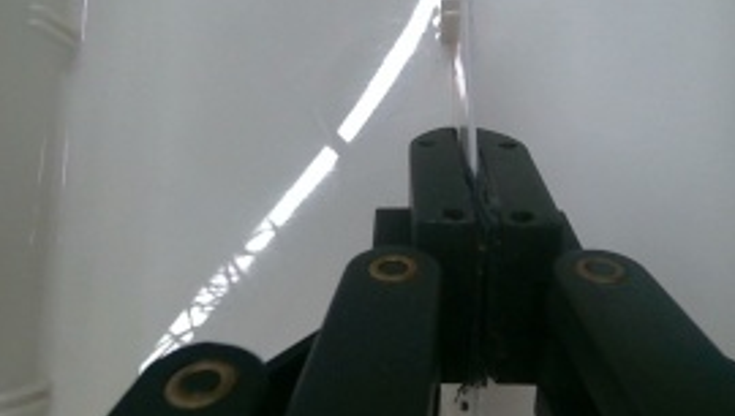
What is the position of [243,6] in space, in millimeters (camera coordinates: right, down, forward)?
(-38, -63, 186)

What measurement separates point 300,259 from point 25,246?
0.079m

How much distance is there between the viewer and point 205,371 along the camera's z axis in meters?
0.067

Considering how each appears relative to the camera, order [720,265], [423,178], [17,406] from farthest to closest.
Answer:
[17,406] → [720,265] → [423,178]

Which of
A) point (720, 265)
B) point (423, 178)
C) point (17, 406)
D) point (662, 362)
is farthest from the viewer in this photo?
point (17, 406)

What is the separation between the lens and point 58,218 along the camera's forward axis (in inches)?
7.45

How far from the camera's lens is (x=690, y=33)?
0.533ft

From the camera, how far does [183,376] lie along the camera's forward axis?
66 millimetres

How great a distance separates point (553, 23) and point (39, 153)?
0.158 metres

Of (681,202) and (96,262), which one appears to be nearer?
(681,202)

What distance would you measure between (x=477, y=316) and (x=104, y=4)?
0.166 metres

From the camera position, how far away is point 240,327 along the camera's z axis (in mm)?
178

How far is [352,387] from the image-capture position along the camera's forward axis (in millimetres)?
61

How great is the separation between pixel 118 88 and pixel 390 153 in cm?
8.8

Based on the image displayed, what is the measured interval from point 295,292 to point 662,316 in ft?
0.398

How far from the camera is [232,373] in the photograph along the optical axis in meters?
0.065

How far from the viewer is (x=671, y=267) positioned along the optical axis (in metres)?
0.159

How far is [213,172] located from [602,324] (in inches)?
5.47

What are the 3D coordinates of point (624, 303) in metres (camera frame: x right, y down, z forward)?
(0.032, 0.012, 0.072)

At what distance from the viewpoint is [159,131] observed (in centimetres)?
18.7

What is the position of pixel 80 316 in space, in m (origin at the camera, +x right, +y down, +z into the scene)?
(-0.085, 0.032, 0.186)

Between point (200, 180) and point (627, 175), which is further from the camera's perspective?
point (200, 180)

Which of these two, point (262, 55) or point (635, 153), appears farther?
point (262, 55)
